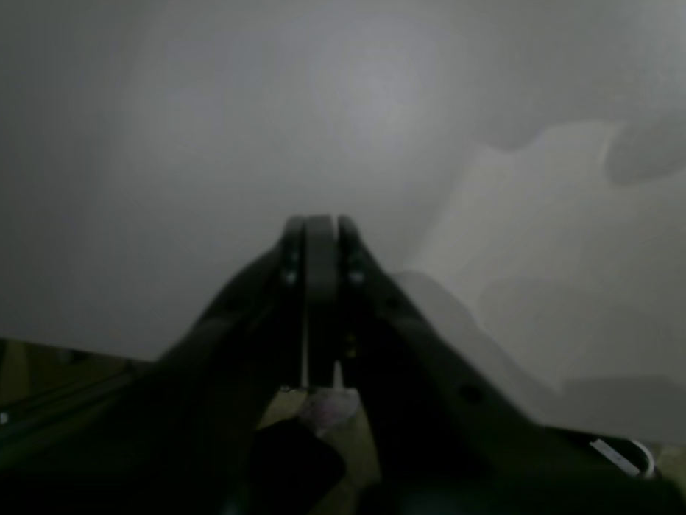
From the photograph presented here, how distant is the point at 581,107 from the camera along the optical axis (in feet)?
0.429

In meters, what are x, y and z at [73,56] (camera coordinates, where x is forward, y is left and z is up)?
(0.217, 0.153, 0.114)

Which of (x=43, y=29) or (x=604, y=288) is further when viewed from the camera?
(x=43, y=29)

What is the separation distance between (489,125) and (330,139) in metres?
0.059

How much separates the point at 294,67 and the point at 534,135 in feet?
0.314

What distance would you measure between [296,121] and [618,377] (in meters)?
0.148

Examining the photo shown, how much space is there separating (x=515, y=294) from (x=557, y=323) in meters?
0.016

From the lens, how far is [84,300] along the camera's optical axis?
227mm

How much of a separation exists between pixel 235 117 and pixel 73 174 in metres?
0.119

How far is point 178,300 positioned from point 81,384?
0.375 metres

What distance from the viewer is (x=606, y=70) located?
0.419 feet

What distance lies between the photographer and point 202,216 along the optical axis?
0.188 meters

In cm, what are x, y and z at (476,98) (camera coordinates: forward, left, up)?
(14.2, -4.6, 5.5)

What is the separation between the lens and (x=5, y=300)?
257 mm

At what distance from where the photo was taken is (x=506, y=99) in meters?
0.138

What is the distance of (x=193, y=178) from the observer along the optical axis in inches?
7.42

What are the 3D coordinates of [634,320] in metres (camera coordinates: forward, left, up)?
(0.131, -0.091, -0.020)

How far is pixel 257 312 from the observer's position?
8.1 cm

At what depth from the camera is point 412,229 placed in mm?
153

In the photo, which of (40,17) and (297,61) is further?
(40,17)

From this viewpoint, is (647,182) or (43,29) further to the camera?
(43,29)
